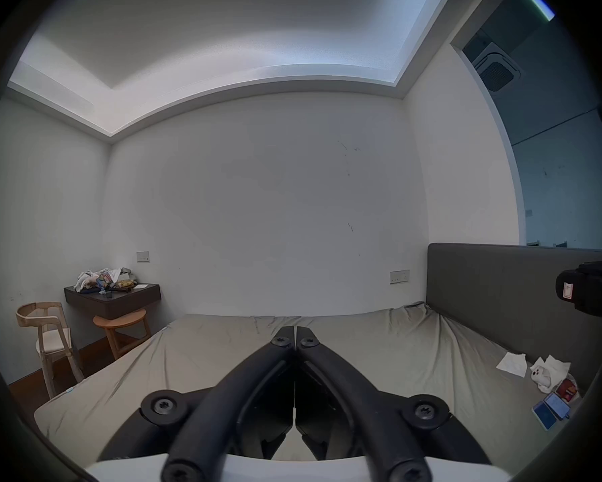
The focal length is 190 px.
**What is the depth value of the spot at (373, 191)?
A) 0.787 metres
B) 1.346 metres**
B

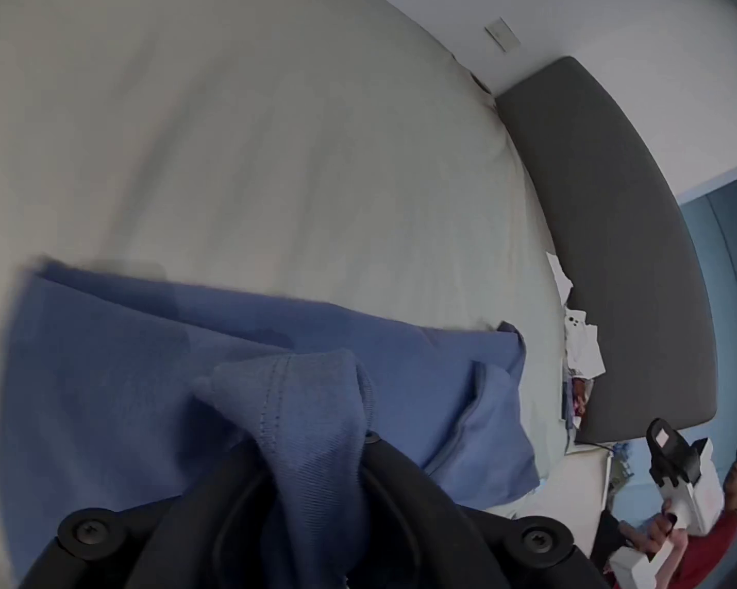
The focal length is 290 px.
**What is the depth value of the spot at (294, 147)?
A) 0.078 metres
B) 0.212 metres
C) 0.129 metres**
B

